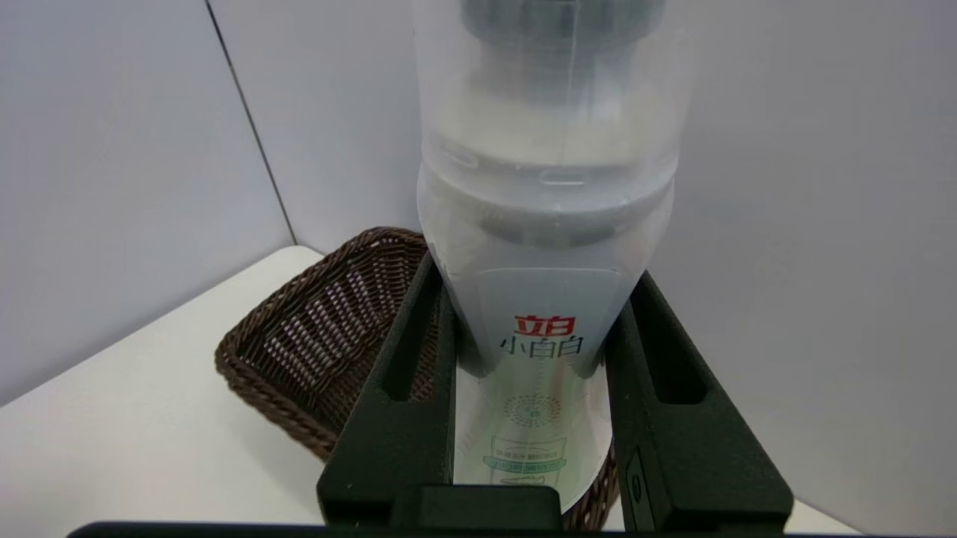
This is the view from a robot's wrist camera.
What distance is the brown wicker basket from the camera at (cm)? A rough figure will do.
42
